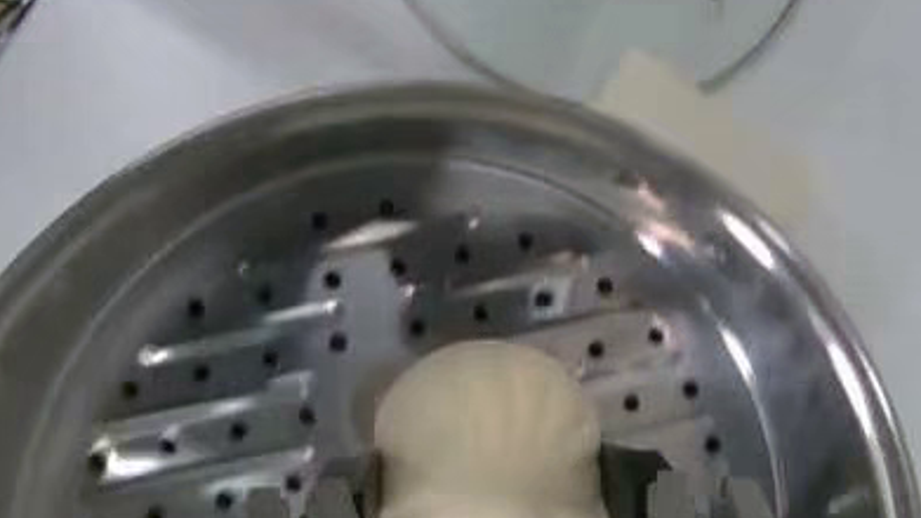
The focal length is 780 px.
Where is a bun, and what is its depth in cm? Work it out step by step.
Pixel: (486, 441)
Edge pixels: (376, 440), (599, 436)
Span in pixels = √((599 - 376)² + (440 - 436)²) = 223 px
Physical span ≈ 6.8 cm
Depth = focal length × physical span / span in pixels = 780 × 6.8 / 223 = 23.8 cm
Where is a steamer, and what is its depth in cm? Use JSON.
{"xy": [823, 396], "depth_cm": 25.2}
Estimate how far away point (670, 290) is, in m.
0.289
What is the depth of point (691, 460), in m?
0.295
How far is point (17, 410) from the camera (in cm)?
24.3
